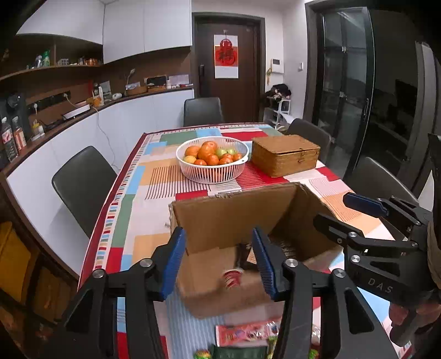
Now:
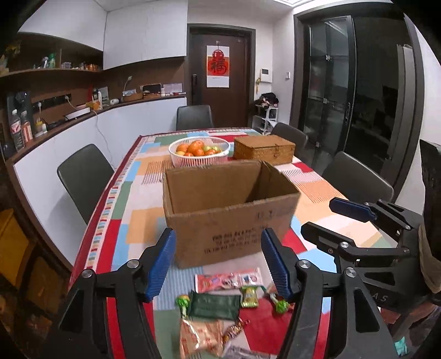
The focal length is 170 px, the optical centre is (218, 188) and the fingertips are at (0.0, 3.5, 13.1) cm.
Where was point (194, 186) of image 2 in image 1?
[211, 221]
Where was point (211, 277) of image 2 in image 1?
[234, 329]
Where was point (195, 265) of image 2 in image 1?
[215, 314]
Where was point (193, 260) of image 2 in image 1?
[213, 306]
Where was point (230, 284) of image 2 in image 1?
[256, 336]
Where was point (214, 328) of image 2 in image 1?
out of view
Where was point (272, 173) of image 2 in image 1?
[311, 200]
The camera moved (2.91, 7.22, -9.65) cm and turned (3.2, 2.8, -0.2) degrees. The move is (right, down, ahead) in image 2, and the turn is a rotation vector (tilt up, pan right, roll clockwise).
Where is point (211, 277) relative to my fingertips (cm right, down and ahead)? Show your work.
Match in image 1: (234, 329)
Lens distortion: too large to triangulate
Depth by eye: about 28.6 cm
Right of the camera: about -1.4 cm
Down from the camera: about 16.7 cm
From the fingertips = (right, down, depth) - fingertips = (-1.4, 16.7, 28.6) - (0.0, 3.5, 13.1) = (-1.4, 13.2, 15.5) cm
Would the fingertips close on that exact spot? no
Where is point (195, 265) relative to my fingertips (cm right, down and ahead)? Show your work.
Match in image 1: (215, 314)
Lens distortion: too large to triangulate
Depth by eye: about 31.0 cm
Right of the camera: about -4.6 cm
Down from the camera: about 15.4 cm
From the fingertips = (right, down, depth) - fingertips = (-4.6, 15.4, 31.0) - (0.0, 3.5, 13.1) = (-4.6, 11.9, 17.9) cm
Would the fingertips close on that exact spot? no
